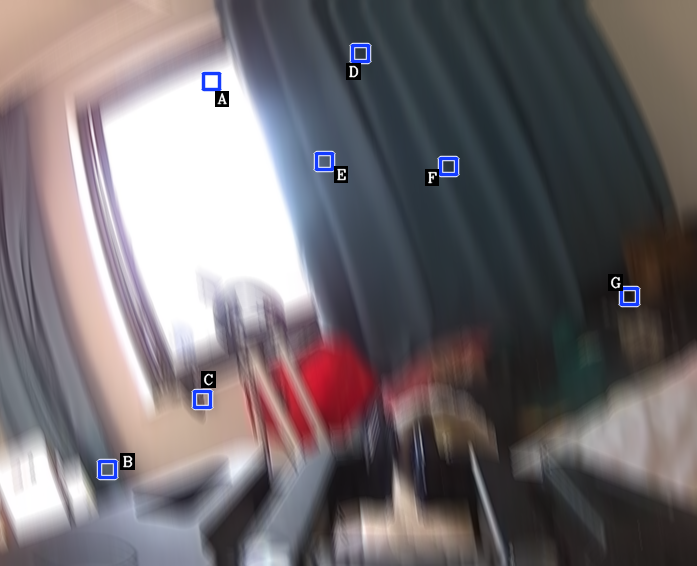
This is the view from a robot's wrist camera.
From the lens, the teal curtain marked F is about 5.2 feet away.
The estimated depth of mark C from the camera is 5.3 feet.
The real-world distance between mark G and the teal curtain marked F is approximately 2.7 feet.
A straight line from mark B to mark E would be 4.8 feet long.
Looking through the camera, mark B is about 5.0 feet away.
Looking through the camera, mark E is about 5.1 feet away.
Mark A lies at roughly 5.7 feet from the camera.
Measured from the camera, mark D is 5.2 feet away.
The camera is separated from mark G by 4.8 feet.
